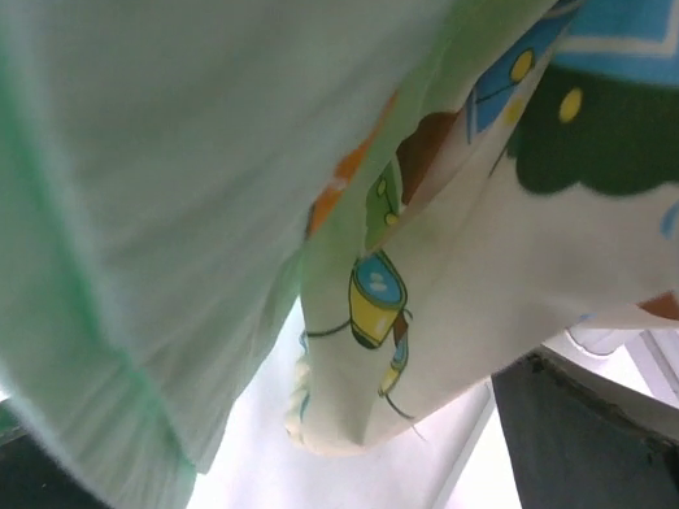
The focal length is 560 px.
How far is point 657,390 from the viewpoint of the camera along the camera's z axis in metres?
0.299

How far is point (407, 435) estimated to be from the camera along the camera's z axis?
0.233m

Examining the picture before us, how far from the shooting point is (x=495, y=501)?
218mm

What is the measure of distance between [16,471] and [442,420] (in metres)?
0.191

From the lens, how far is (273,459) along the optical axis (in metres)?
0.218

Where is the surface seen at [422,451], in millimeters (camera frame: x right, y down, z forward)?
(35, 82, 231)

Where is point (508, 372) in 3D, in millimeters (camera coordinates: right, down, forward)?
(40, 28, 132)

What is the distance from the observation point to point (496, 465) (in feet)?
0.745

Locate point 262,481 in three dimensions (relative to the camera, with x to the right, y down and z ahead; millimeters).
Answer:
(-30, 88, 213)

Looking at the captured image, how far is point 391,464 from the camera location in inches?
8.89

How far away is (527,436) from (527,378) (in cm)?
1.3

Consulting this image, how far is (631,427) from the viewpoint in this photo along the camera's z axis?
81 millimetres

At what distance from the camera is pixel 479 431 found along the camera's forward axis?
237 mm

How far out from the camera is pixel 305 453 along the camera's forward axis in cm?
22.2
